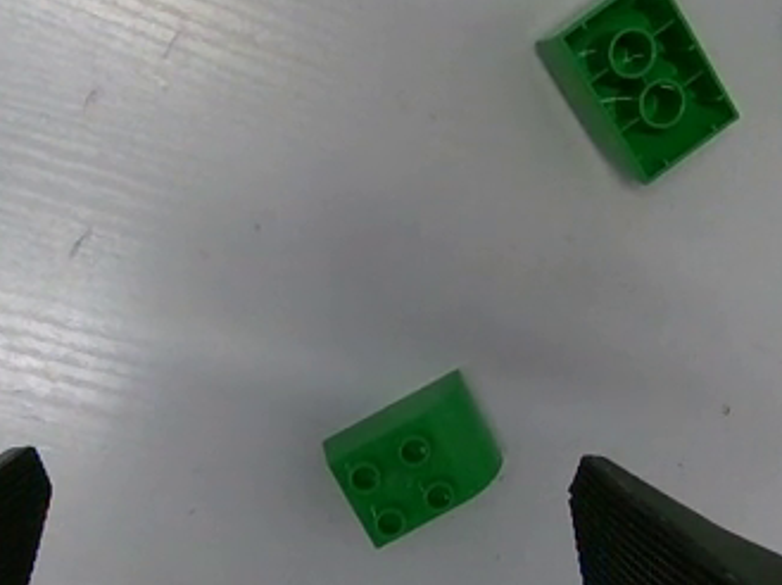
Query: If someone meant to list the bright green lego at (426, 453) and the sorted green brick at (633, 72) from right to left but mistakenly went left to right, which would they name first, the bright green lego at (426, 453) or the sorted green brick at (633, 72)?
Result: The bright green lego
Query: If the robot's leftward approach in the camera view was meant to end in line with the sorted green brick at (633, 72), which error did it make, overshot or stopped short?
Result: Overshot
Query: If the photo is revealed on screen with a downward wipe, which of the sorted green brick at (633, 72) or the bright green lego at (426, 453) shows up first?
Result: The sorted green brick
